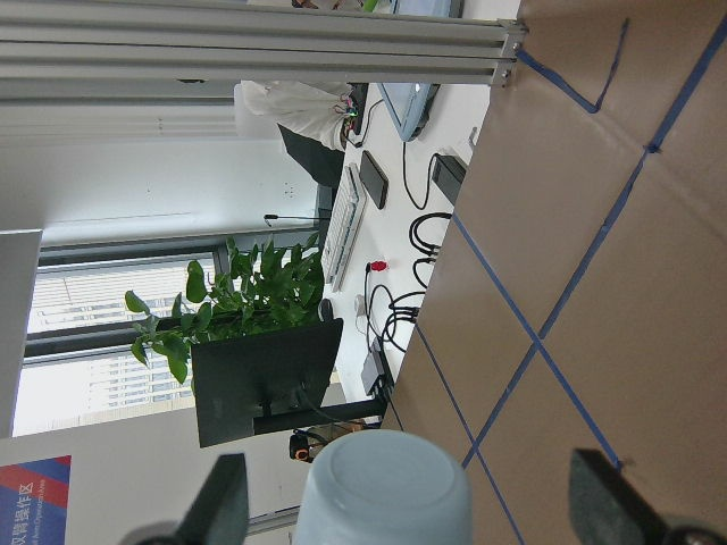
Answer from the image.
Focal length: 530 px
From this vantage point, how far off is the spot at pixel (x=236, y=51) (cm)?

48 cm.

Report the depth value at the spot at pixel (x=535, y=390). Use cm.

62 cm.

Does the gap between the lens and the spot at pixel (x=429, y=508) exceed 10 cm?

Yes.

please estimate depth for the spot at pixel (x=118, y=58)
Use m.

0.45 m.

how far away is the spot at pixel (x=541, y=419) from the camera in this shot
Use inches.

24 in.

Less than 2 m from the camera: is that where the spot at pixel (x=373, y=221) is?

Yes.

